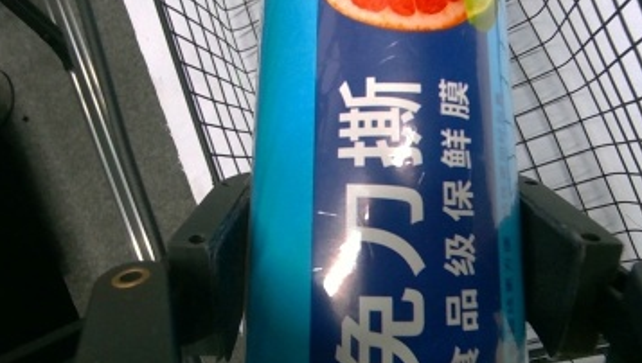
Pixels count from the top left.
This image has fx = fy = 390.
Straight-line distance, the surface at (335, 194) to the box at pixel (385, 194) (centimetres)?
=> Roughly 0.8 centimeters.
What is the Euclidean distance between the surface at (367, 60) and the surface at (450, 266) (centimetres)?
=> Roughly 3.8 centimeters.
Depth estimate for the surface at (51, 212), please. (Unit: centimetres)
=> Roughly 116.8 centimeters.
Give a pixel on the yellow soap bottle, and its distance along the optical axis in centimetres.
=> I can't find the yellow soap bottle in this picture.
